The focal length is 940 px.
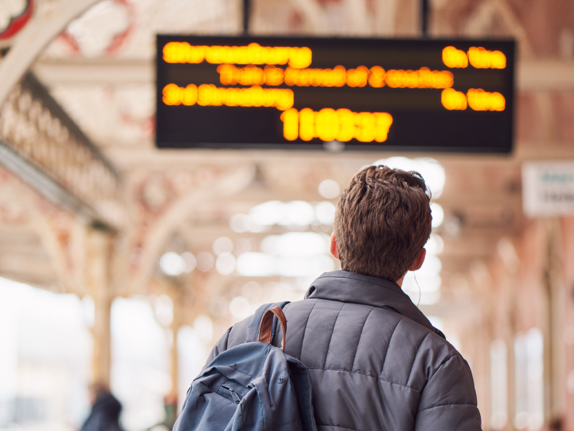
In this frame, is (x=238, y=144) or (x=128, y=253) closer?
(x=238, y=144)

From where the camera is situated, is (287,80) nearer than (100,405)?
Yes

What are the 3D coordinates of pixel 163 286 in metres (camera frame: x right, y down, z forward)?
(-2.80, 1.61, 21.30)

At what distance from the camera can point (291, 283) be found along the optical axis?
3433 centimetres

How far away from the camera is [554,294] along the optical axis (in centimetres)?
1546

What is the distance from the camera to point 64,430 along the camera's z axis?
22.9 metres

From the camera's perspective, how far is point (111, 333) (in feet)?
40.2

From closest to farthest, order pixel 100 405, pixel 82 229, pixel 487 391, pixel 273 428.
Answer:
1. pixel 273 428
2. pixel 100 405
3. pixel 82 229
4. pixel 487 391

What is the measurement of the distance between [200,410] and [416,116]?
358 cm

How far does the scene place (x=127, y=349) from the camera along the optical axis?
112 feet

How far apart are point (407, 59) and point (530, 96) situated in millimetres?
11641

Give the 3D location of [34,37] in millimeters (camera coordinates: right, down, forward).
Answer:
(-1328, -933, 4965)

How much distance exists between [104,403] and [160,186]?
8.07m

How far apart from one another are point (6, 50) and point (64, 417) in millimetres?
22745

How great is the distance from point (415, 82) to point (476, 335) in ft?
85.3

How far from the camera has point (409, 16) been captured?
650 inches

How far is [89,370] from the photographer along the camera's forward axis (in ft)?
38.9

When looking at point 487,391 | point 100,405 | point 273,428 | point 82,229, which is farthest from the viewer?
point 487,391

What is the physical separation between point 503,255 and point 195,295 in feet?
25.8

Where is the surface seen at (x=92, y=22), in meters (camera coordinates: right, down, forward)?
(-2.46, -2.44, 11.95)

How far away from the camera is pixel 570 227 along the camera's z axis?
13.7 meters

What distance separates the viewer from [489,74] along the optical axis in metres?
5.20

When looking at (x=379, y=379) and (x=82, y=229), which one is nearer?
(x=379, y=379)
